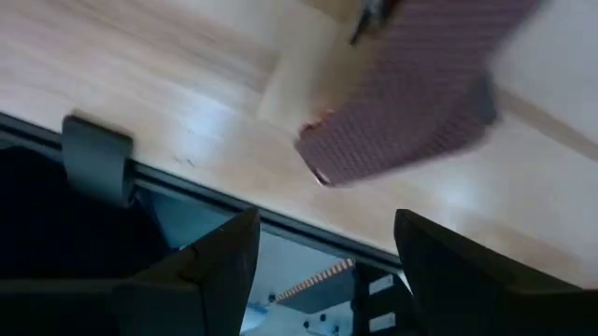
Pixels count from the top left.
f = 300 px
1. Relative to the camera, is the point at 569,169 farther off than the point at 399,108?
A. No B. Yes
B.
2. Are the camera and the point at 363,55 separated by more than 0.055m?
A. Yes B. No
A.
3. depth of the point at 281,103
A. 0.446m B. 0.102m C. 0.213m
B.
4. How much distance separates the camera from the point at 581,175?
A. 0.057m B. 0.030m C. 0.106m
C.
5. In this picture, how far from the camera is the point at 304,48?
A. 0.086m B. 0.148m
A.
